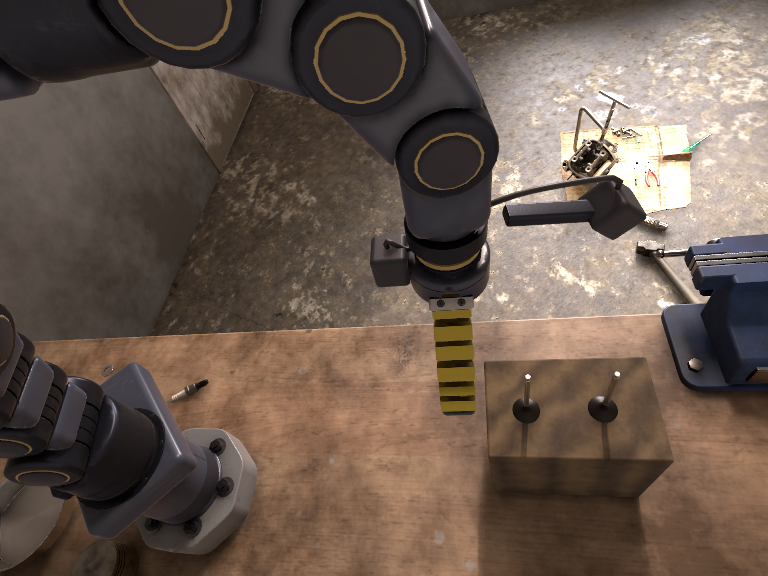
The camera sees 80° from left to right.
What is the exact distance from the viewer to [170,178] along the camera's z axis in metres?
2.28

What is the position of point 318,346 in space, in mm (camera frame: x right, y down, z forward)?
(-111, 99, 775)

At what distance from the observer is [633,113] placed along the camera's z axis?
2207mm

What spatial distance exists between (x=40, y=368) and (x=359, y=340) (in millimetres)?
448

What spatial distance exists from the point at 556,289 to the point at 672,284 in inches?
15.53

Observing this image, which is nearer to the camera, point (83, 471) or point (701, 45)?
point (83, 471)

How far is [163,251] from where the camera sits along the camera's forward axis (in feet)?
7.22

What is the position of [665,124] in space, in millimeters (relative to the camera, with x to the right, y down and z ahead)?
(1305, -758, 2117)

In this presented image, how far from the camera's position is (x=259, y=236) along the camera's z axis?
90.71 inches

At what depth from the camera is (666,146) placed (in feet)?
6.66

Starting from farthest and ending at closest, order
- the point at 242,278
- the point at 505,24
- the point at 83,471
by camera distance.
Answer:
the point at 505,24, the point at 242,278, the point at 83,471

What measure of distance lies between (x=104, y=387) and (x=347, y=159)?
2.10m

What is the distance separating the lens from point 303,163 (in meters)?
2.58

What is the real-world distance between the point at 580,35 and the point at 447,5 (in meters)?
0.93

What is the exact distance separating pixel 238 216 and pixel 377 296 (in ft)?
3.29

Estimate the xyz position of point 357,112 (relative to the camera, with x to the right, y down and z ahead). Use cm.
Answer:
(-1.0, -6.3, 16.4)

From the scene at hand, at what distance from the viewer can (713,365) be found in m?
0.60

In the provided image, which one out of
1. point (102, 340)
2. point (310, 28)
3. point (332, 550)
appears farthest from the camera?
point (102, 340)

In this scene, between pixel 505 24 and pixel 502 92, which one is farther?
pixel 505 24

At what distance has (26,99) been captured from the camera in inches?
62.42

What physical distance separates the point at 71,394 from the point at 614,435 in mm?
528

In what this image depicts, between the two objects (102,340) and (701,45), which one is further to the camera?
(701,45)

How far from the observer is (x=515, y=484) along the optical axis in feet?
1.78
